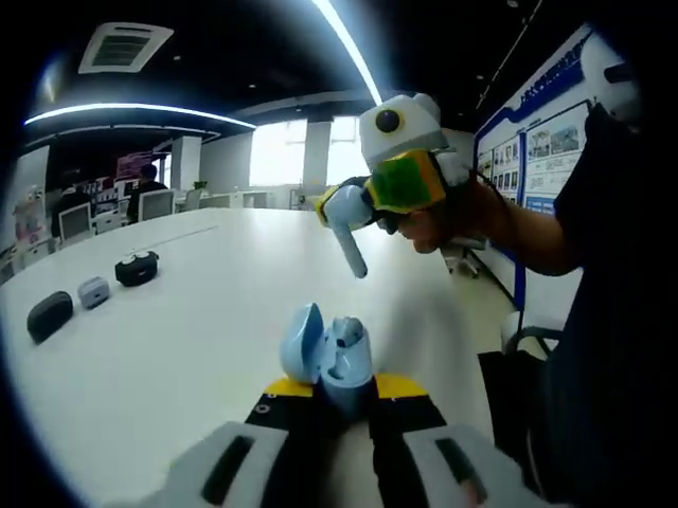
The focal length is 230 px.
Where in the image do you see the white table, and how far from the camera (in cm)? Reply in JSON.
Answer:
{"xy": [191, 349], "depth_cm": 12.6}

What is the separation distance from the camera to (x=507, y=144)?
2.01 meters

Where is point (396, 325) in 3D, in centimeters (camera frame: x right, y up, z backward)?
(4.5, -5.0, -18.6)

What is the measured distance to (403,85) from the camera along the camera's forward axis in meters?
2.68

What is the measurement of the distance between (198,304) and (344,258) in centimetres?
22.3

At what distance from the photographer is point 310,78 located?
2716 mm

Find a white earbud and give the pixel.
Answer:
(349, 240)

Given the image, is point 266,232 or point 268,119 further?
point 268,119

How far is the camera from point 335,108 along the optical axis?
4019mm

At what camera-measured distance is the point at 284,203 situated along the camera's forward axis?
5.02 meters

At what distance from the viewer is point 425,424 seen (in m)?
0.06

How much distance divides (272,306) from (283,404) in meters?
0.13

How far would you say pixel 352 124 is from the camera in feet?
14.11

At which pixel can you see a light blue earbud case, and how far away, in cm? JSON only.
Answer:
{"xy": [344, 365], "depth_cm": 8.9}

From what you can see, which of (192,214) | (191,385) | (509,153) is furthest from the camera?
(509,153)

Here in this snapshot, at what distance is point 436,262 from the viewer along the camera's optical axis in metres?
0.37

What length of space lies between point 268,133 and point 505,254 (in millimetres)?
5773

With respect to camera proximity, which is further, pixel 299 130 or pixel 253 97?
pixel 299 130

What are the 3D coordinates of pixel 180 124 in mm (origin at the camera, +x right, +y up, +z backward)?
(-3992, 3509, -3457)

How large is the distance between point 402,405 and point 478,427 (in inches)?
2.57

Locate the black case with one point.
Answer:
(49,315)
